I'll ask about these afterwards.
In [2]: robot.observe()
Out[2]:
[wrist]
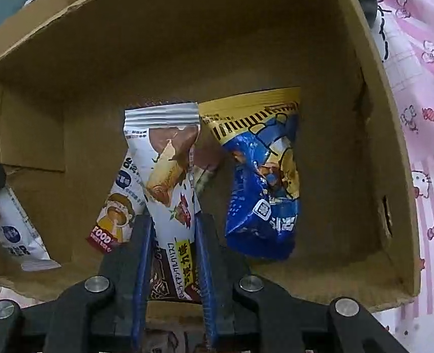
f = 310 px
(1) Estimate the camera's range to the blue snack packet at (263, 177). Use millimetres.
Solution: Approximately 171 millimeters.
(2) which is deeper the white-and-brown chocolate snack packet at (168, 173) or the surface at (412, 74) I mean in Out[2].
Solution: The surface at (412, 74).
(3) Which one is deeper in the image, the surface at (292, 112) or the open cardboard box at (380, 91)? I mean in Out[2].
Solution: The surface at (292, 112).
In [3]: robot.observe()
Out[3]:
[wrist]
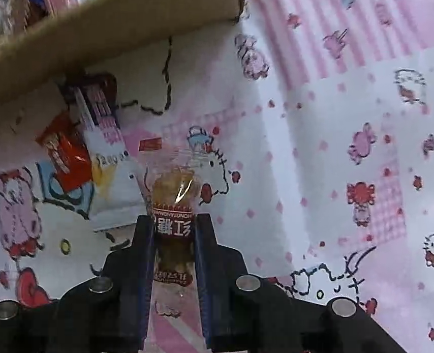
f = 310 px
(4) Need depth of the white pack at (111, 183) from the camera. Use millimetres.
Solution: Approximately 151 millimeters.
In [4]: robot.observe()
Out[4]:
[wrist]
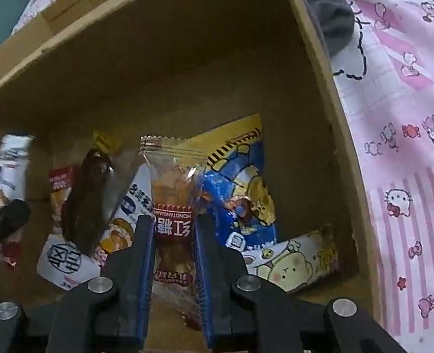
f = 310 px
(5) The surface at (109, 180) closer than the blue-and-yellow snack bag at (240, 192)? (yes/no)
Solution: No.
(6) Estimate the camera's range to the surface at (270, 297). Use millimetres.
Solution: Approximately 76 millimeters.
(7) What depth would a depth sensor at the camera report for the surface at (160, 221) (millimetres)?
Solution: Approximately 124 millimeters.
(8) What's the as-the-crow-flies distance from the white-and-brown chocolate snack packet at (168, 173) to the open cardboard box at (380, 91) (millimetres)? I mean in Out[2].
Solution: Approximately 90 millimeters.
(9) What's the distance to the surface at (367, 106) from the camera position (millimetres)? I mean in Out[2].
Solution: Approximately 151 millimeters.
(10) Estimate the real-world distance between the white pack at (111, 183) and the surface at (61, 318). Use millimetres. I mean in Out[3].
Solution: Approximately 96 millimeters.
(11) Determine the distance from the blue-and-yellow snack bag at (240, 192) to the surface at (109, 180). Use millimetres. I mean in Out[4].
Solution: Approximately 125 millimeters.
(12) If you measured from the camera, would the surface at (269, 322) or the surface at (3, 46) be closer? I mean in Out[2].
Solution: The surface at (269, 322).
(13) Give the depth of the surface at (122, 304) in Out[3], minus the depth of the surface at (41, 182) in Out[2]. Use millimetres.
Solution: -191 millimeters.
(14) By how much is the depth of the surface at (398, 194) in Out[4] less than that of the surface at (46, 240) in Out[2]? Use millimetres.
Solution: 69 millimeters.
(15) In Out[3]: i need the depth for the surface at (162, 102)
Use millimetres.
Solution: Approximately 163 millimeters.
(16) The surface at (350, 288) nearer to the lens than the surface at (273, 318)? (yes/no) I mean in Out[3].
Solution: No.
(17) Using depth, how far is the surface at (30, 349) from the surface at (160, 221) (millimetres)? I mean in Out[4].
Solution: Approximately 73 millimeters.
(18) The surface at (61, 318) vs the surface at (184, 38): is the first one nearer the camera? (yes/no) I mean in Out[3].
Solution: Yes.
